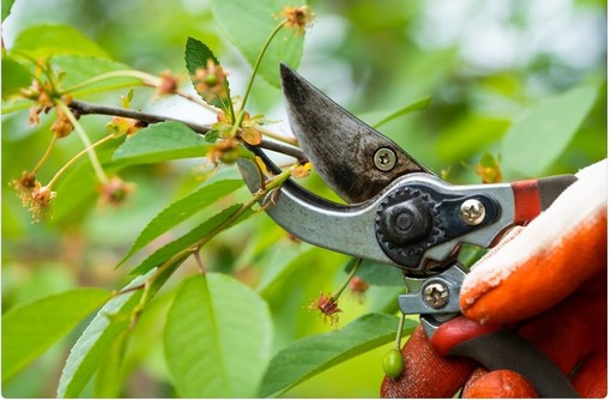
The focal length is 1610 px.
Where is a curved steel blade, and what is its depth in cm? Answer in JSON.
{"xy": [320, 217], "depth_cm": 53.6}
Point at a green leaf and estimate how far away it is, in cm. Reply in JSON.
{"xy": [182, 211], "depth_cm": 53.6}
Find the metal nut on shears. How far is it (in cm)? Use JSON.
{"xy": [406, 222], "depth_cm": 52.5}
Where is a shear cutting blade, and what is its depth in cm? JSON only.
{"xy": [342, 143], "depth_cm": 53.4}
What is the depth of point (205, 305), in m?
0.58
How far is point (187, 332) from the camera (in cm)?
57.7
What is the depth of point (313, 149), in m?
0.54
